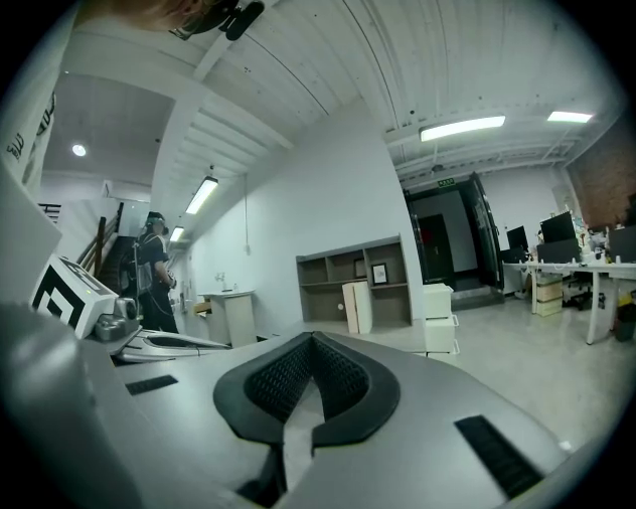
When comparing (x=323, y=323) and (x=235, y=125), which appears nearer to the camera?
(x=323, y=323)

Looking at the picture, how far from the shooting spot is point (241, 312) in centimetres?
148.6

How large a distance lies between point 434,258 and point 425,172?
198.1cm

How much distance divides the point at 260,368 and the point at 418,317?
3.939 ft

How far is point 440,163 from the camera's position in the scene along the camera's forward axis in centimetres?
192.5

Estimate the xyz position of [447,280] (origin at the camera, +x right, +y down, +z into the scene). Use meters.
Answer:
(3.092, 0.609, 2.991)

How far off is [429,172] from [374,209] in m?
2.61

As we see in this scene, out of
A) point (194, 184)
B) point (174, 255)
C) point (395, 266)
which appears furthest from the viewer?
point (174, 255)

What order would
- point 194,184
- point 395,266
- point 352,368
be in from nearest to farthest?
point 352,368
point 395,266
point 194,184

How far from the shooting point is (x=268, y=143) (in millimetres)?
1746

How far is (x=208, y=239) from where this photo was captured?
287.1 centimetres

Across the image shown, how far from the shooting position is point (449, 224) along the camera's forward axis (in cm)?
299.2

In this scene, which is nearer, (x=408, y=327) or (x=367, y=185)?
(x=408, y=327)

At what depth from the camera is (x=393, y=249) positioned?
3.429 feet

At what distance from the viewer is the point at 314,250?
4.646ft

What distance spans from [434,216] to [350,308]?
3703mm

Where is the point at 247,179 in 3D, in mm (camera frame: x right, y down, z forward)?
(-1125, -1196, 2157)

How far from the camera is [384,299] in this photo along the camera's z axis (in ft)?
3.49

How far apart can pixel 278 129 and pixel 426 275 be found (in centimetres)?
407.9

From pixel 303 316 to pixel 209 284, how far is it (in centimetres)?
259.6

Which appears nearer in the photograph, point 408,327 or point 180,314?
point 408,327

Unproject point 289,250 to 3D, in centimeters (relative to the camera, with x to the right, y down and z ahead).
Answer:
(-30.2, -3.7, 158.7)

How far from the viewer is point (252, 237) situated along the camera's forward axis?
77.65 inches
